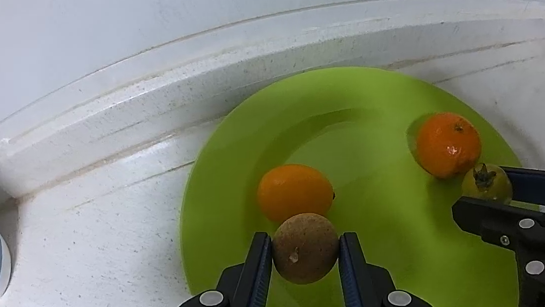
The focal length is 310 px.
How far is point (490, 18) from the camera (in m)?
0.254
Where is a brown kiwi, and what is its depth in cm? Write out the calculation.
Position in the image: (306, 239)
Edges: (305, 213), (305, 283)
Apparent size = 283 − 213 = 70 px
Real size ≈ 2.6 cm
Distance from the camera = focal length × real size / apparent size = 310 × 2.6 / 70 = 11.5 cm
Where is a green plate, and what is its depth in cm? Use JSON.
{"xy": [348, 123], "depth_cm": 20.4}
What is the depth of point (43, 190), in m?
0.169
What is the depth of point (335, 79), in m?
0.209
